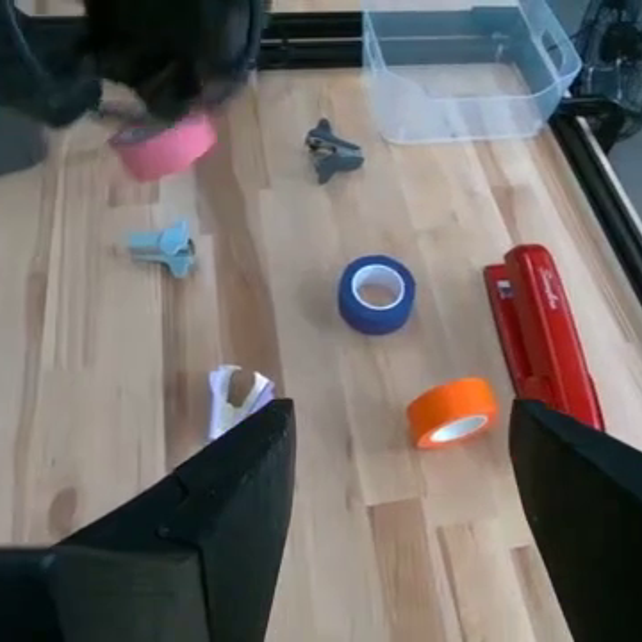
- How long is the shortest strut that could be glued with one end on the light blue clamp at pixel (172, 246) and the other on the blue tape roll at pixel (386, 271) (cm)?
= 12.2
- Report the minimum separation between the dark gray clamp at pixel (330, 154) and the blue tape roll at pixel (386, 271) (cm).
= 11.1
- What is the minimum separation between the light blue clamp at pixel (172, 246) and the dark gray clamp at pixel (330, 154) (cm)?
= 13.7
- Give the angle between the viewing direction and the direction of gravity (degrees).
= 31
